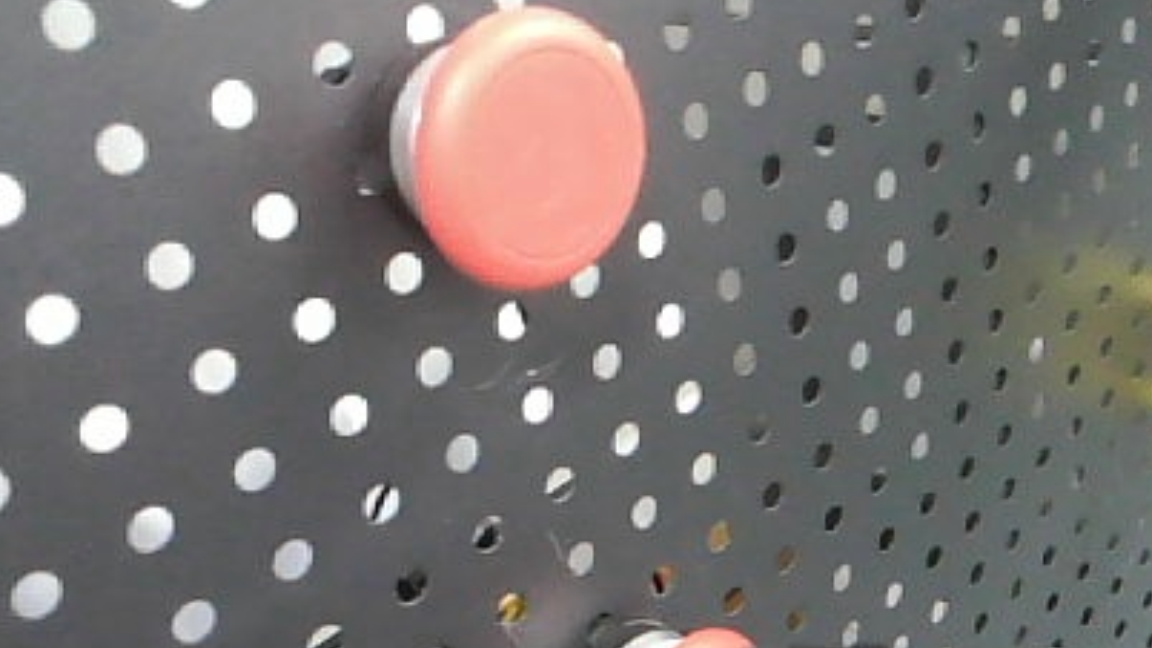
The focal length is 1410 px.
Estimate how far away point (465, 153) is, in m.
0.191
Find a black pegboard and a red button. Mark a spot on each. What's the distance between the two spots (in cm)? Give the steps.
Black pegboard: pixel (107, 483), depth ~ 19.1 cm
Red button: pixel (520, 144), depth ~ 19.8 cm
Offset in the image plane ~ 7.2 cm
Depth offset = 19.8 - 19.1 = 0.7 cm
Total distance = sqrt(offset in the image plane**2 + depth offset**2) = sqrt(7.2**2 + 0.7**2) = 7.2 cm
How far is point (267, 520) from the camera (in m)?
0.210
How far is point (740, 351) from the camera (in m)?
0.277
